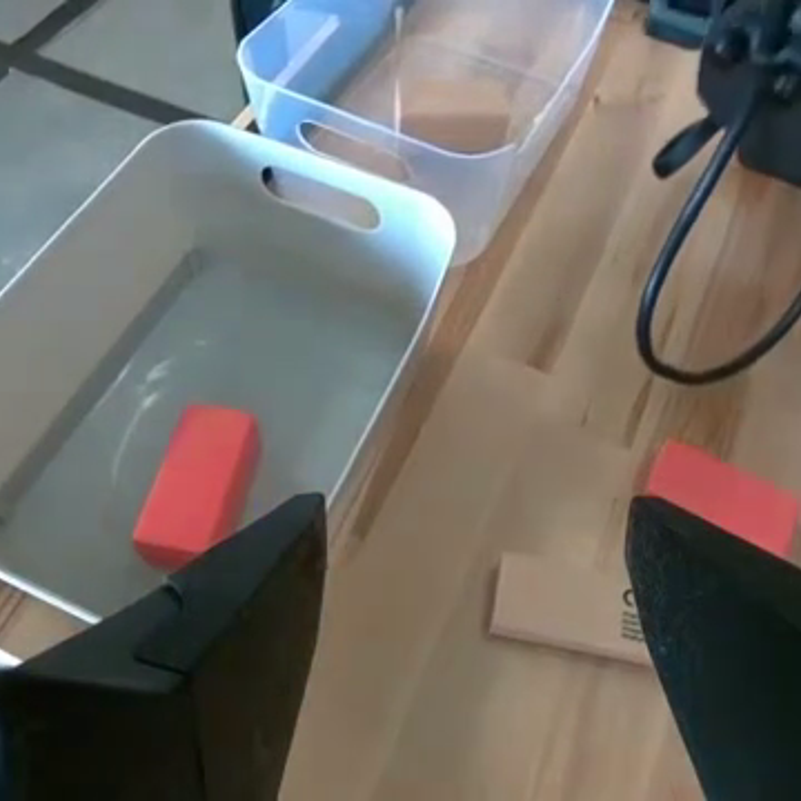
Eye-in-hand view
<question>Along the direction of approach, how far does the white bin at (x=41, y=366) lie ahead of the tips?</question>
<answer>6.9 in</answer>
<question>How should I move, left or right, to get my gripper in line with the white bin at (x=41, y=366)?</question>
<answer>Left</answer>
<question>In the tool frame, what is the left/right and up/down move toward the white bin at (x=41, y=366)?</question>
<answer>Left: 6.4 in; down: 1.0 in</answer>
